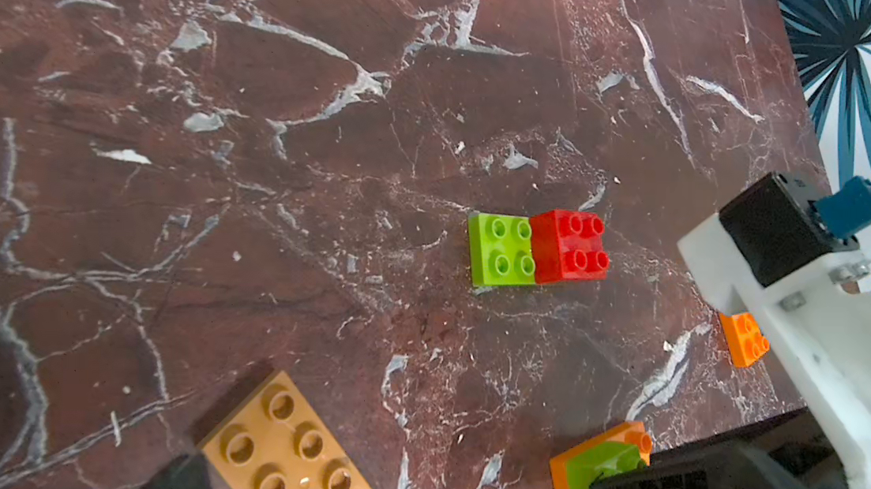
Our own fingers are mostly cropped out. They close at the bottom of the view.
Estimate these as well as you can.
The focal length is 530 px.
- Tell me whether the lime green square brick near x=496, y=233 is left or right of the end effector.
- To center on the lime green square brick near x=496, y=233, the arm must translate right.
- how far from the orange oblong brick near x=748, y=348 are the gripper tips right now
Measure in mm.
- Right now, the orange oblong brick near x=748, y=348 is 343 mm from the gripper tips.
- What's the approach distance from the fingertips to the lime green square brick near x=496, y=233 in mm?
- Measured along the approach axis, the fingertips are short of the lime green square brick near x=496, y=233 by 149 mm.
